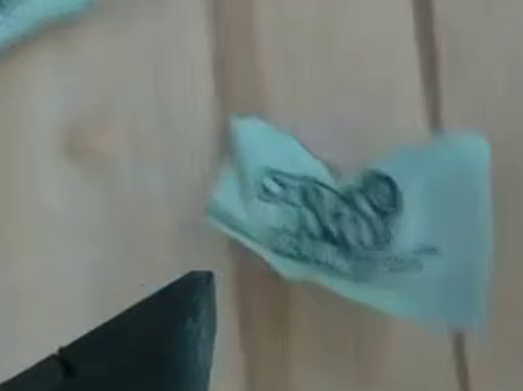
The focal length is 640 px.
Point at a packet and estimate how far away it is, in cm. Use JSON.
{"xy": [354, 220], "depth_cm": 12.3}
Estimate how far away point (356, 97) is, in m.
0.130
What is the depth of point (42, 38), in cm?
14.5
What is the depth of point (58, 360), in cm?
7.3
